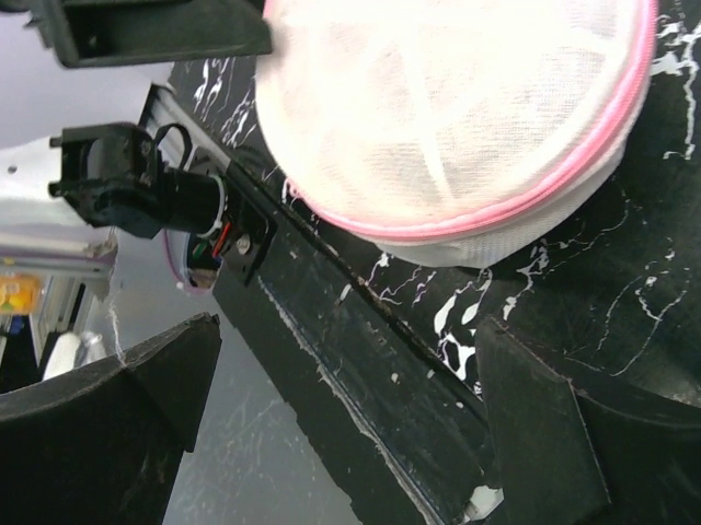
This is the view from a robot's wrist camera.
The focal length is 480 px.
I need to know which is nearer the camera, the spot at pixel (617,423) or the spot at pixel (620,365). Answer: the spot at pixel (617,423)
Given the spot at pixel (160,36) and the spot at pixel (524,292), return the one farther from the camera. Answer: the spot at pixel (524,292)
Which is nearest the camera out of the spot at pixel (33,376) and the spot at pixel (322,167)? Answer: the spot at pixel (322,167)
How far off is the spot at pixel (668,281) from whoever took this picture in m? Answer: 0.203 m
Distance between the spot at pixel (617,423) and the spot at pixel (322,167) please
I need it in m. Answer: 0.150 m
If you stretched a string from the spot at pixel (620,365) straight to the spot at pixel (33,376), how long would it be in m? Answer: 1.430 m
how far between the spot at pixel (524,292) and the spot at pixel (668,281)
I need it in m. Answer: 0.069 m
